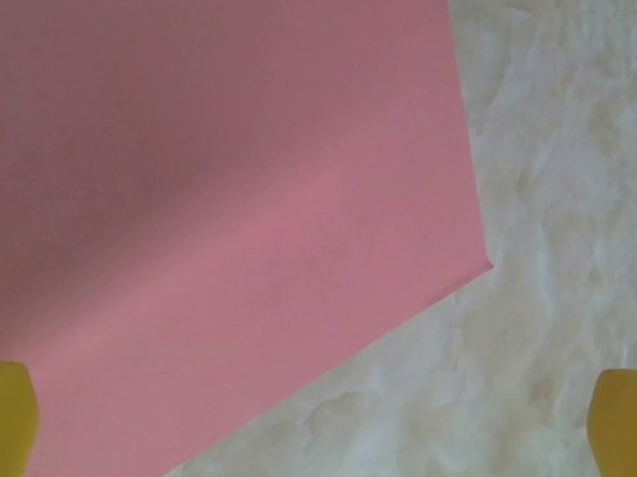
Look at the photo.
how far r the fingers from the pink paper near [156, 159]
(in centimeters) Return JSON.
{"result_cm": 6.0}

